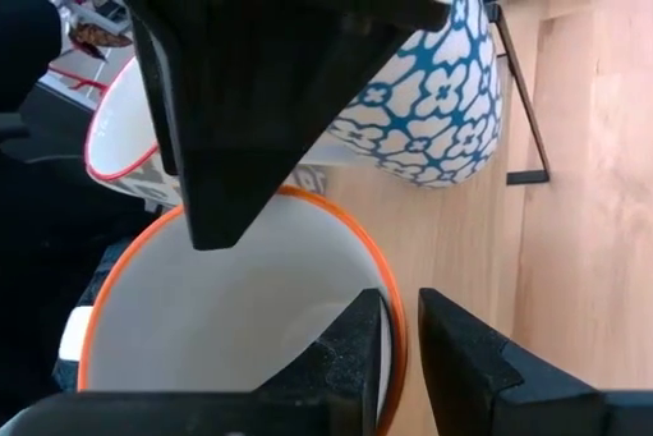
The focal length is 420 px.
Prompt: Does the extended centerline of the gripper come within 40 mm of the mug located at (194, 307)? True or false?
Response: False.

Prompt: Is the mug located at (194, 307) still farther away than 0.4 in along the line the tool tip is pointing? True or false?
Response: True.

